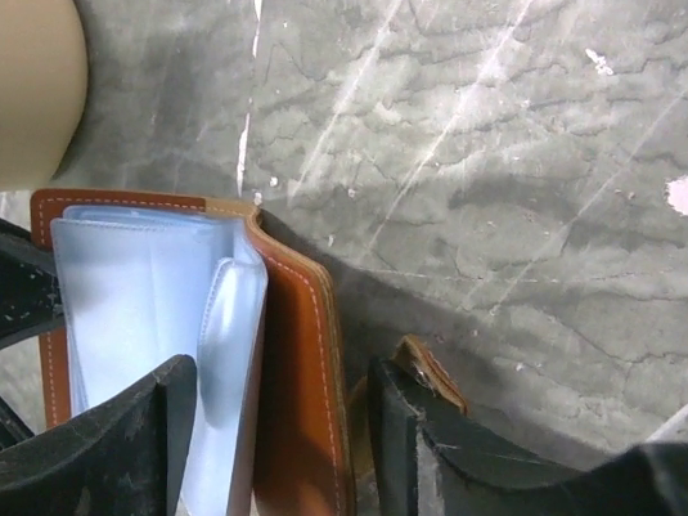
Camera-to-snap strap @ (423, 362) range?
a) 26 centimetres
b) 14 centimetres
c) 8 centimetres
b) 14 centimetres
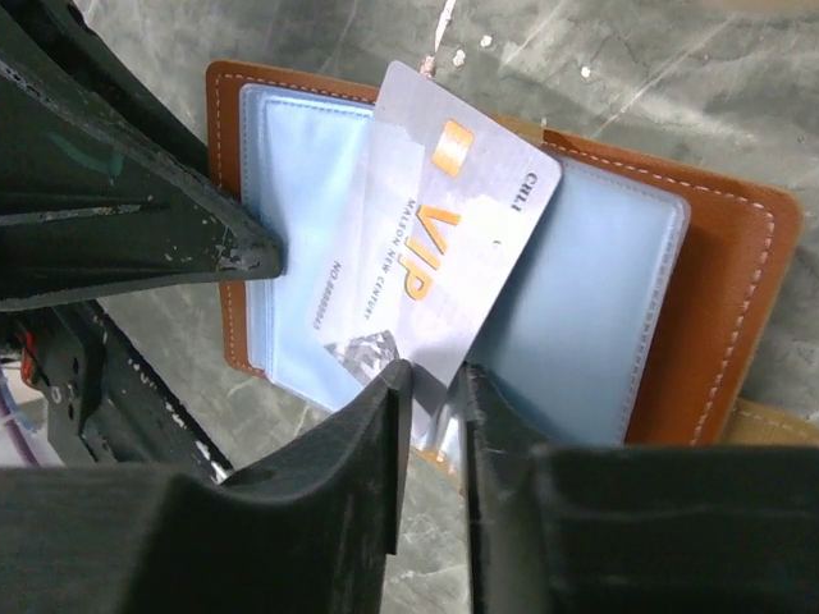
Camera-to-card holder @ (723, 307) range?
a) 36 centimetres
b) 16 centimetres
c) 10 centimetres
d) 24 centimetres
c) 10 centimetres
